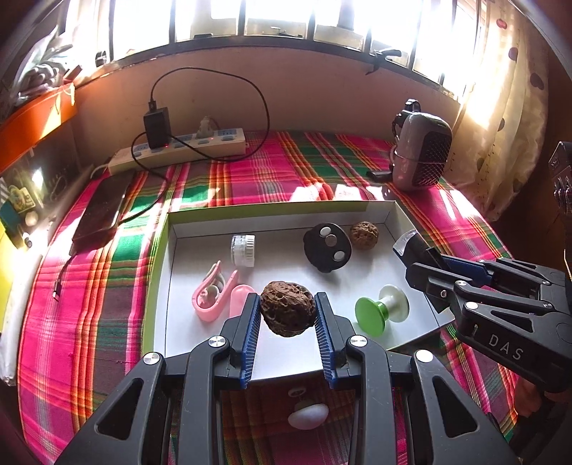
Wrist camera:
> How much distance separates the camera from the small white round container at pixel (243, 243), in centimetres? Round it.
Its depth is about 17 centimetres.
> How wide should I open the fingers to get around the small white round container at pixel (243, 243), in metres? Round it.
It measures about 0.02 metres.
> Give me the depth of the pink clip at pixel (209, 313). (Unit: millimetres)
Around 144 millimetres.
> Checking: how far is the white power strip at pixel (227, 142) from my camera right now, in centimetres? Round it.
That's 32 centimetres.
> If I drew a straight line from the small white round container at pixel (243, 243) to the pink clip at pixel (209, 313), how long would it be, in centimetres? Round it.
~6 centimetres
